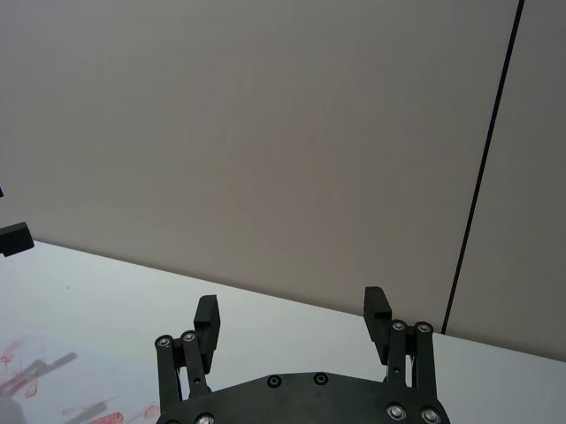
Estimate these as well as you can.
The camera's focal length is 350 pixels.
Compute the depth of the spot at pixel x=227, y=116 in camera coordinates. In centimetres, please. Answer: Approximately 46.3 cm.
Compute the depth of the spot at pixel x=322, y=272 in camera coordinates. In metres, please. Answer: Approximately 0.488 m.
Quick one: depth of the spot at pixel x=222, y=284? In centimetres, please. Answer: Approximately 52.4 cm.
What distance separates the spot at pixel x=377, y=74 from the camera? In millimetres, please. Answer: Approximately 402 mm.
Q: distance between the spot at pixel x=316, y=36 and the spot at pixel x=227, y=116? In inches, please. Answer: Approximately 5.9 in.
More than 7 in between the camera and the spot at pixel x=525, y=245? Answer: Yes.
